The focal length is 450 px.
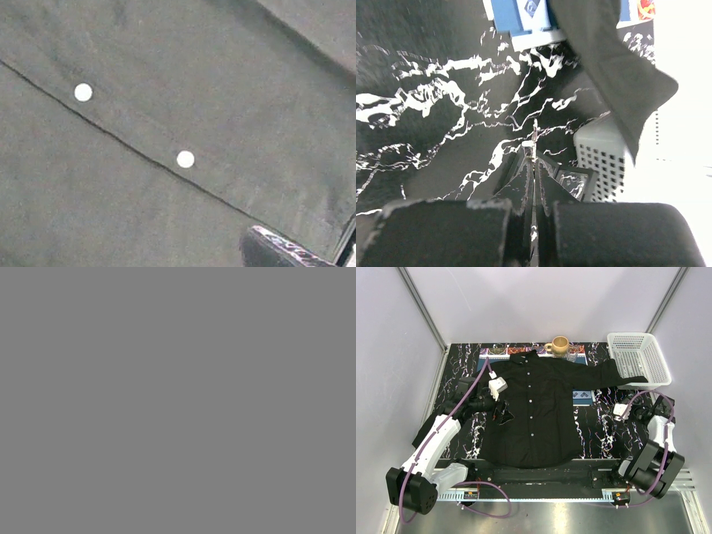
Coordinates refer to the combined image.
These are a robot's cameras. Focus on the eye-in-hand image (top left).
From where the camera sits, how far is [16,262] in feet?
0.917

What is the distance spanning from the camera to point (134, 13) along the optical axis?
1.136ft

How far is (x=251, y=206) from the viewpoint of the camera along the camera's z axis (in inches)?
13.55

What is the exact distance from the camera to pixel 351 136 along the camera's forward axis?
38.4 cm

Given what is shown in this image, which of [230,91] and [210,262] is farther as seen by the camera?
[230,91]

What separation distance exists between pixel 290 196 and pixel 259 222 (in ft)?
0.109

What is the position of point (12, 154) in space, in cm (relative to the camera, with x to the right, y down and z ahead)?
(-11.3, 1.4, 29.5)

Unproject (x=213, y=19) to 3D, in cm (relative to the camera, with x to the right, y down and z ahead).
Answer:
(2.6, -8.7, 36.7)

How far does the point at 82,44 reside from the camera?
12.90 inches

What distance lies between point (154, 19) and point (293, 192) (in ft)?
0.557

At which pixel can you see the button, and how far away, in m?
(83,93), 0.321 m

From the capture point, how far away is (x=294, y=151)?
36.5 cm

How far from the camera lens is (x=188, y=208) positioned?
0.328m

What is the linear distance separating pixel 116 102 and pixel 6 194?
10.2 cm

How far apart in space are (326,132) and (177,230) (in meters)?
0.147

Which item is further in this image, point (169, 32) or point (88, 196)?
point (169, 32)

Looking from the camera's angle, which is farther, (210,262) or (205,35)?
(205,35)

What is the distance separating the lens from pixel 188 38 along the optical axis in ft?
1.173
